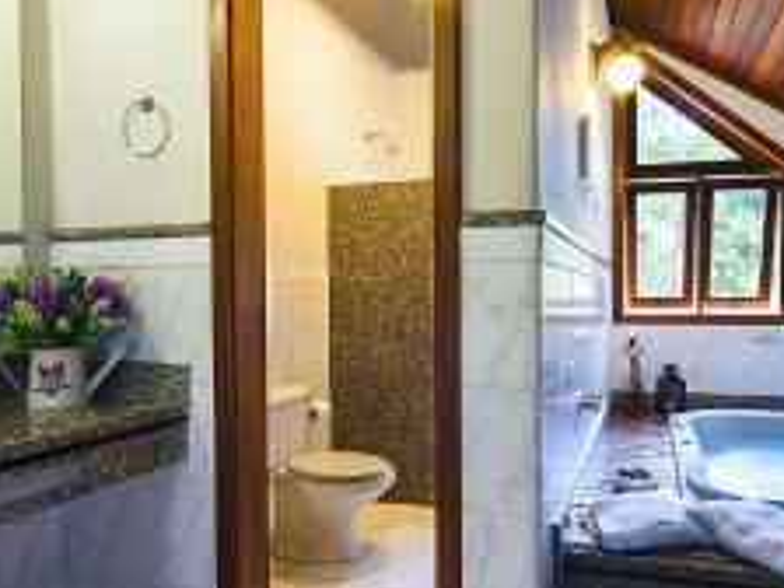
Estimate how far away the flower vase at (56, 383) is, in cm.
173.6
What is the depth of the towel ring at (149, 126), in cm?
187.5
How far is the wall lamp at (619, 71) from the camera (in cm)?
344.7
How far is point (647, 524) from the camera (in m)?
1.858
